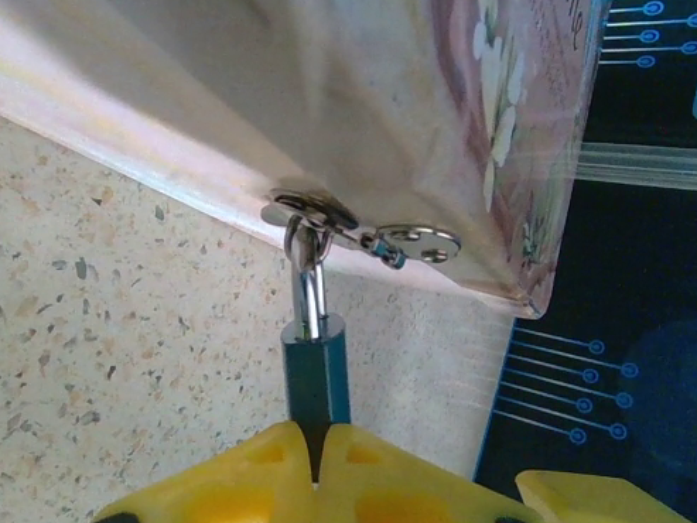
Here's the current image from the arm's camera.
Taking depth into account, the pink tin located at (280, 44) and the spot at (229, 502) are 5.5 cm apart.
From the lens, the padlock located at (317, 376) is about 9.0 cm away.
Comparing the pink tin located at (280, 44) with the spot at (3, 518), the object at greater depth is the spot at (3, 518).
